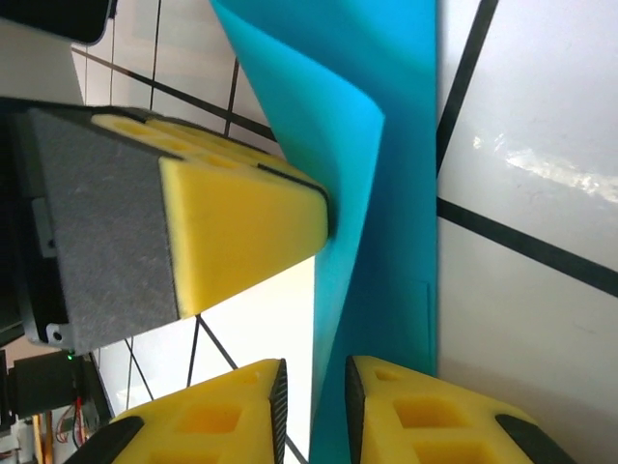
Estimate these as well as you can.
Measured from the fingertips, the thin teal-blue paper sheet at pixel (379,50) is 8.2 centimeters away.
